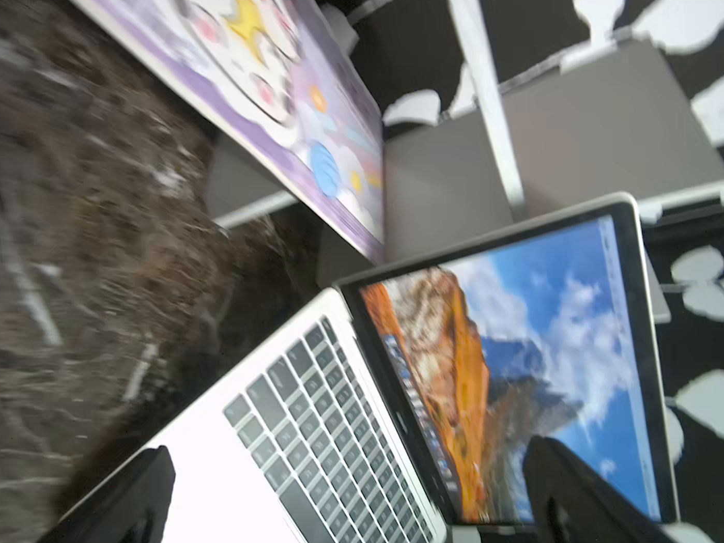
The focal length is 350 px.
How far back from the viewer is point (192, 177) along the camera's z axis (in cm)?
29.9

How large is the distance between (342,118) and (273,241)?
0.149m

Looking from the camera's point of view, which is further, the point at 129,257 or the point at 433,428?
the point at 433,428

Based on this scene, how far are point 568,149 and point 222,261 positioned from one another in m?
0.305

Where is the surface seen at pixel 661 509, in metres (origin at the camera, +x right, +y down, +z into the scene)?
(0.255, 0.190, 0.320)

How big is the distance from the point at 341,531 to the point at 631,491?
0.822 ft

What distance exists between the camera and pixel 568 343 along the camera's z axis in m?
0.271

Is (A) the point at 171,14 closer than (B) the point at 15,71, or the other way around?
(A) the point at 171,14

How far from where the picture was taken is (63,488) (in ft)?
0.599

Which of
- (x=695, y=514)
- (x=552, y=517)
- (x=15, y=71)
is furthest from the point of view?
(x=695, y=514)

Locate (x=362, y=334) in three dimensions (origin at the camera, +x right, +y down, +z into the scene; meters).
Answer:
(-0.001, 0.051, 0.304)

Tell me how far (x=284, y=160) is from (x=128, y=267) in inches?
5.34

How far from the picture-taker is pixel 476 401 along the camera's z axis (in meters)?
0.311

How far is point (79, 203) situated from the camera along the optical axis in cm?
21.5

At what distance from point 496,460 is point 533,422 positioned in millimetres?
55

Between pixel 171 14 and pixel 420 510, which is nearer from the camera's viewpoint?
pixel 171 14

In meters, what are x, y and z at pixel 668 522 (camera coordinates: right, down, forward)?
(0.264, 0.203, 0.324)

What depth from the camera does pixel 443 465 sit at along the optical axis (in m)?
0.353

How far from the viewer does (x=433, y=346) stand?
0.970ft

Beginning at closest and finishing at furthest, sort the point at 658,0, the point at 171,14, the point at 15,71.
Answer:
the point at 171,14 → the point at 15,71 → the point at 658,0

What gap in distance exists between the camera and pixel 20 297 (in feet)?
0.590

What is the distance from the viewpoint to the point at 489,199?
0.307 metres

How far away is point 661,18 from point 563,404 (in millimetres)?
464
